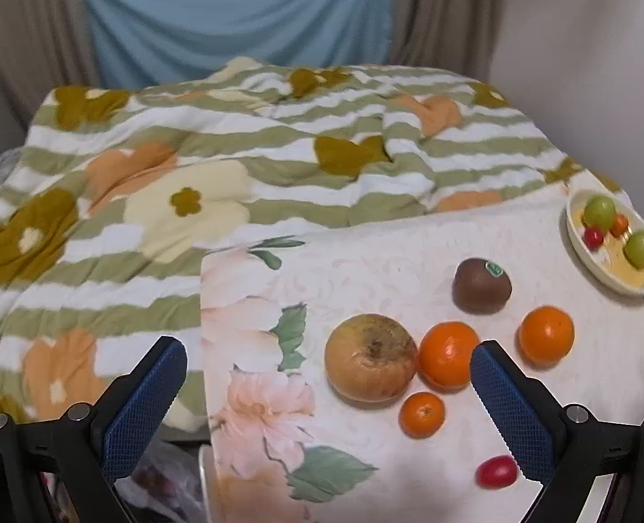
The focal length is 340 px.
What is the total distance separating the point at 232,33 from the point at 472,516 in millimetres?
1565

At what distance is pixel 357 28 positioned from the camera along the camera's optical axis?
1.236 metres

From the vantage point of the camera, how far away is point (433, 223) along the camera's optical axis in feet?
1.299

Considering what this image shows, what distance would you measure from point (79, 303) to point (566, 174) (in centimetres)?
110.0

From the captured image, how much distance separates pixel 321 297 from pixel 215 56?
1.327m

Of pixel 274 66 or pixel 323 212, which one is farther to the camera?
pixel 274 66

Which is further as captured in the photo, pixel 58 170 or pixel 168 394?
pixel 58 170

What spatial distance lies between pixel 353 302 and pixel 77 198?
725 millimetres

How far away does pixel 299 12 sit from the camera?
1.129 meters

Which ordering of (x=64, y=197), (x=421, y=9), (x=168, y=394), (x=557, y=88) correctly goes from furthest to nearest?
(x=421, y=9)
(x=557, y=88)
(x=64, y=197)
(x=168, y=394)

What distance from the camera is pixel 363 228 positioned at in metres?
0.399

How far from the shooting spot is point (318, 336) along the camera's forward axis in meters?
0.305

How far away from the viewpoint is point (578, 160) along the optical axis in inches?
34.91

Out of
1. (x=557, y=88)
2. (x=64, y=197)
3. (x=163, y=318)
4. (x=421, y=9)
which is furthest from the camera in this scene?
(x=421, y=9)

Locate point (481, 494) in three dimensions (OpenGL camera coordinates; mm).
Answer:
(130, -196, -207)

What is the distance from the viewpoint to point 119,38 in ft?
3.211

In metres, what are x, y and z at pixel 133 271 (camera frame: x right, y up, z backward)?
(-0.361, -0.022, -0.576)

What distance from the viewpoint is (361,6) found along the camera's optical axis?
115.1cm

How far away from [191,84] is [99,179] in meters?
0.577

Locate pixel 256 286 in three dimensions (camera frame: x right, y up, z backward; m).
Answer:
(-0.066, -0.025, -0.338)

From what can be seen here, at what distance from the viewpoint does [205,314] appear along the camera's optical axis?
0.315 m

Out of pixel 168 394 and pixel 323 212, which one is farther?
pixel 323 212

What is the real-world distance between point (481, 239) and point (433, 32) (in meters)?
1.235
